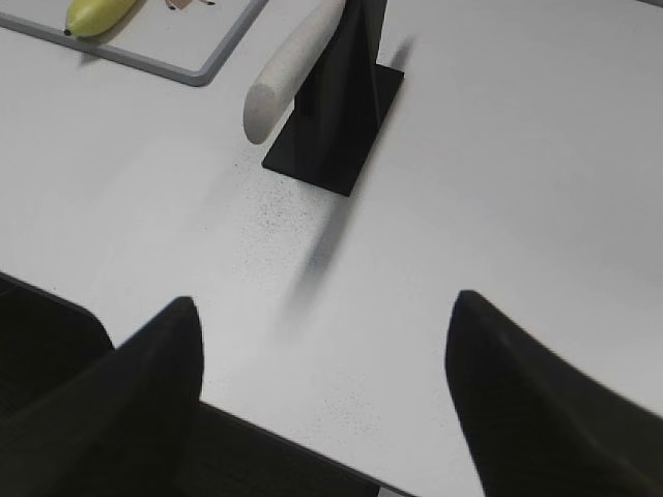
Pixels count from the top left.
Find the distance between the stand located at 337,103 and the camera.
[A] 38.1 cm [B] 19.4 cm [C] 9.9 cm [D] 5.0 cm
[A]
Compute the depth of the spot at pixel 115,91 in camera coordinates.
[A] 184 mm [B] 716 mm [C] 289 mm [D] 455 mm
[D]
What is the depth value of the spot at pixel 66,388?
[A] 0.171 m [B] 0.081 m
[B]
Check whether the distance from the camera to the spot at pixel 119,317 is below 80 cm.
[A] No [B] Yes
[B]
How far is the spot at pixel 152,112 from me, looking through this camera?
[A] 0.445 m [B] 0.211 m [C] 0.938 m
[A]
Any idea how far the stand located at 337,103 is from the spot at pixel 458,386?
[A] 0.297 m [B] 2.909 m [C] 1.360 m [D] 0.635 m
[A]
